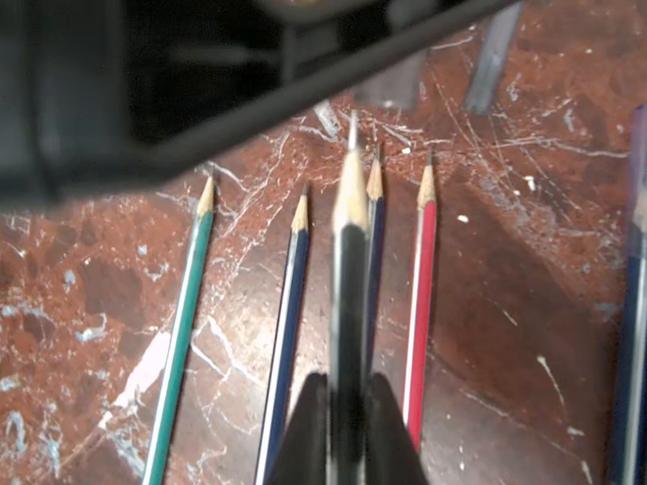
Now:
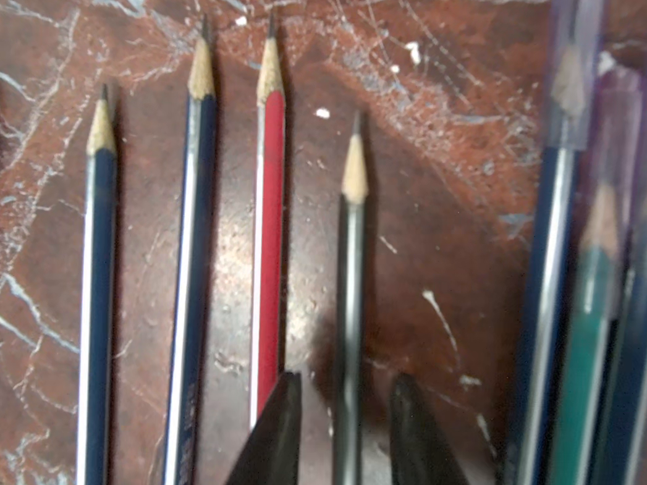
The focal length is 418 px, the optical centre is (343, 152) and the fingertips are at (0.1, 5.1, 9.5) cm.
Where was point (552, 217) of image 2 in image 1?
[638, 308]
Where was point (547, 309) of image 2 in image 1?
[636, 378]
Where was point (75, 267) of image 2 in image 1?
[266, 315]
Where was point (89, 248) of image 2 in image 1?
[285, 301]
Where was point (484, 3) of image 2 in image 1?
[581, 154]
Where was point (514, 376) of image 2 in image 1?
[612, 430]
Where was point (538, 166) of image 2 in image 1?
[623, 269]
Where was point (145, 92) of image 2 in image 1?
[332, 192]
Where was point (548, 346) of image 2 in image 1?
[638, 408]
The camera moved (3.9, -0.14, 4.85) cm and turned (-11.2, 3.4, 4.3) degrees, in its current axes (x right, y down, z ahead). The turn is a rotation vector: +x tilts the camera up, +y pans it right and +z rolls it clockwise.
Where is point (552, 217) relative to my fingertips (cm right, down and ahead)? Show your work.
Same point in image 1: (638, 308)
Lens distortion: small
Corrected for the turn = (638, 308) rotated by (11.2, -3.4, -4.3) degrees = (597, 197)
Parallax in x = 597 - 552 = 45 px
Pixels from centre = 597 - 343 = 254 px
Depth = (focal length × move right - pixels from centre × move ahead) / parallax = (418 × 3.9 - 254 × 4.85) / 45 = (1630.2 - 1231.9) / 45 = 398.3 / 45 = 8.9 cm
Right of the camera = (x - centre x) × depth / focal length = (552 - 343) × 8.9 / 418 = 4.5 cm
Down from the camera = (y - centre y) × depth / focal length = (217 - 152) × 8.9 / 418 = 1.4 cm
Offset = (right, down, depth) - fingertips = (4.5, 1.4, 8.9) - (0.1, 5.1, 9.5) = (4.4, -3.7, -0.6) cm
Would the fingertips close on that exact spot? no
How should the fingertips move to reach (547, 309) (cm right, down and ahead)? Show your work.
Same point in image 1: (636, 378)
Lens distortion: small, but non-square pixels can throw off triangulation
Estimated depth ≈ 8.9 cm
Right of the camera ≈ 4.3 cm
Down from the camera ≈ 3.1 cm
Offset = (right, down, depth) - fingertips = (4.3, 3.1, 8.9) - (0.1, 5.1, 9.5) = (4.2, -2.0, -0.6) cm
Would the fingertips close on that exact spot? no
